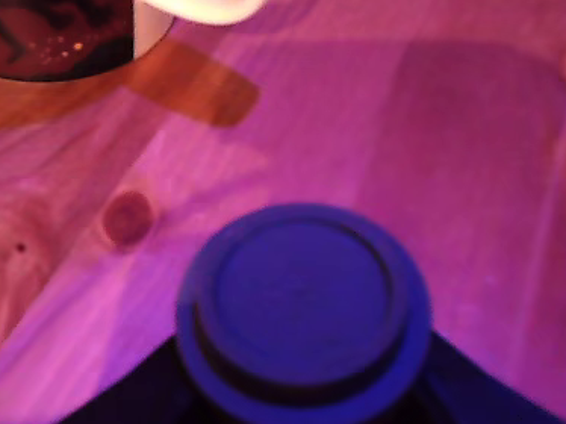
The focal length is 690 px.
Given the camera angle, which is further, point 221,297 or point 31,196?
point 31,196

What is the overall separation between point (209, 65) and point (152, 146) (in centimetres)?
3.1

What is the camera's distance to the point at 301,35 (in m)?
0.194

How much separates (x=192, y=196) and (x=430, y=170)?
0.059 metres

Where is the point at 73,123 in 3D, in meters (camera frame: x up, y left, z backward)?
(0.022, 0.052, -0.168)

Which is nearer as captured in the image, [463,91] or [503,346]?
[503,346]

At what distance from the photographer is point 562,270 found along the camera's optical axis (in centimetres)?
16.0

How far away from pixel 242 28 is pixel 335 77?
31mm

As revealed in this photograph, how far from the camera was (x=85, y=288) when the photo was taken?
14.5cm

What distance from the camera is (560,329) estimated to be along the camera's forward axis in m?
0.152

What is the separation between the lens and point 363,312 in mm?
88

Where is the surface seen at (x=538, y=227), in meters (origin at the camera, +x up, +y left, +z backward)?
(-0.004, -0.060, -0.166)

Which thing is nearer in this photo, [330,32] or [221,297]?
[221,297]

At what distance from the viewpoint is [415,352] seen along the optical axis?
3.51 inches

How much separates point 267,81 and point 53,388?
9.3cm

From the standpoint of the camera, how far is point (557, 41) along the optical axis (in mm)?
203

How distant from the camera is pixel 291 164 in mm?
168
